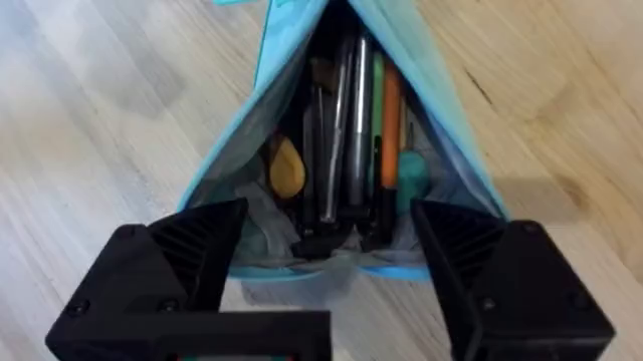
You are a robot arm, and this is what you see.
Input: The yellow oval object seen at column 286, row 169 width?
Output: 0.020 m.
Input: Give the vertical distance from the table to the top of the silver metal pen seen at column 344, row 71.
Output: 0.040 m.
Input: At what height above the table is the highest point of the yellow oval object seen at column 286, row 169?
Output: 0.043 m.
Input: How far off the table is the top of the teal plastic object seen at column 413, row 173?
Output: 0.032 m.
